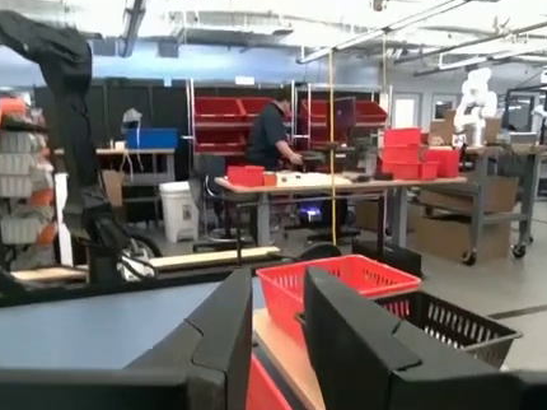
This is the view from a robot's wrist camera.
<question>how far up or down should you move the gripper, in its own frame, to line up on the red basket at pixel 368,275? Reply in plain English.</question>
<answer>Move 7.5 inches down.</answer>
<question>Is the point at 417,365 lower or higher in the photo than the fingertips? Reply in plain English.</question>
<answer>The point at 417,365 is lower in the photo.</answer>
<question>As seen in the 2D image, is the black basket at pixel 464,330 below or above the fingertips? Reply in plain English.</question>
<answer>In the 2D image, the black basket at pixel 464,330 is below the fingertips.</answer>
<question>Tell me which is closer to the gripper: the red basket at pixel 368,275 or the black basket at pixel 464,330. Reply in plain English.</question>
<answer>Go with the black basket.</answer>
